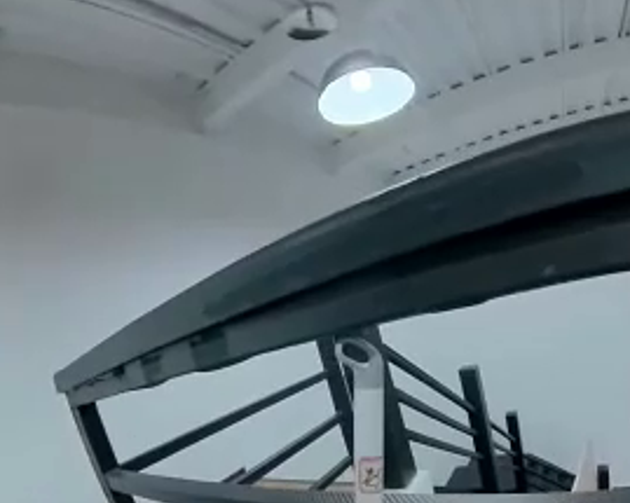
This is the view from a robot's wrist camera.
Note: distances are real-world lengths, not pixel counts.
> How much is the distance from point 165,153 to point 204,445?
Close to 2025 millimetres.
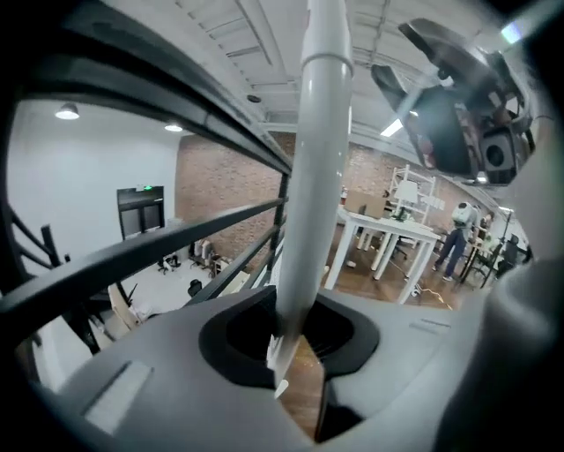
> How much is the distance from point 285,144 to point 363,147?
Close to 2167 millimetres.
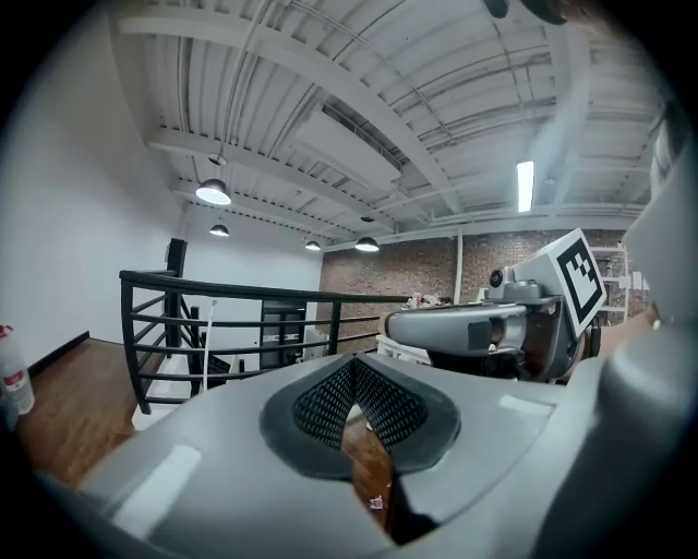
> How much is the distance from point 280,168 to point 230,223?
Close to 3709 millimetres.
